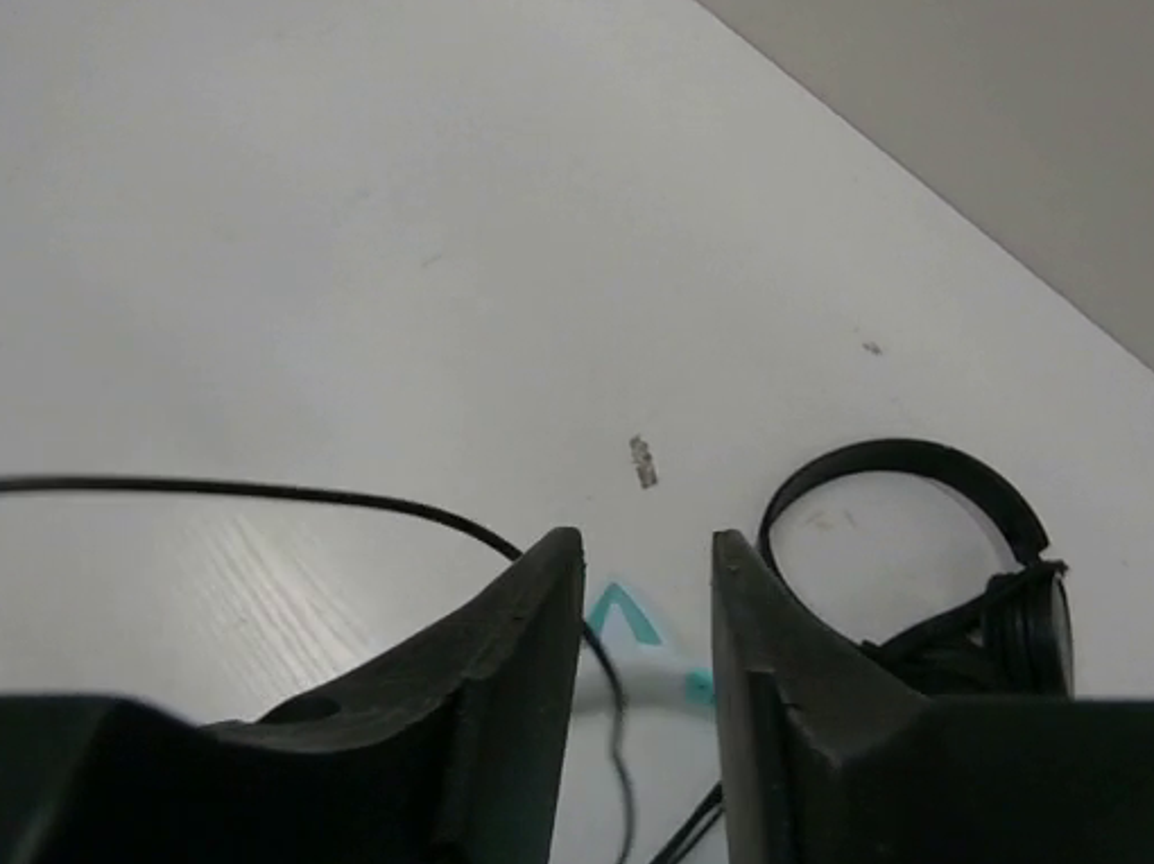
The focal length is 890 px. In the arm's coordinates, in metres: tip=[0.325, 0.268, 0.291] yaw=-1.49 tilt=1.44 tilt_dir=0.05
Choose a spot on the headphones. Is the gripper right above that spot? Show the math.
Headphones: pixel (1003, 643)
Spot straight below the gripper: (545, 815)
Offset right in the picture ≈ 0.197 m
Offset up in the picture ≈ 0.071 m
Picture right, in the arm's axes = (cos(yaw), sin(yaw)) = (cos(-1.49), sin(-1.49)) = (0.081, -0.997)
Picture up, in the arm's axes = (-sin(yaw), cos(yaw)) = (0.997, 0.081)
Move = offset right × picture right + offset up × picture up = 0.197 × (0.081, -0.997) + 0.071 × (0.997, 0.081) = (0.087, -0.191) m
New position = tip + move = (0.325, 0.268) + (0.087, -0.191) = (0.412, 0.077) m
Length of the move = √(0.087² + (-0.191)²) = 0.210 m
Lined up (within 0.02 m)? 0.210 ≥ 0.02, so no
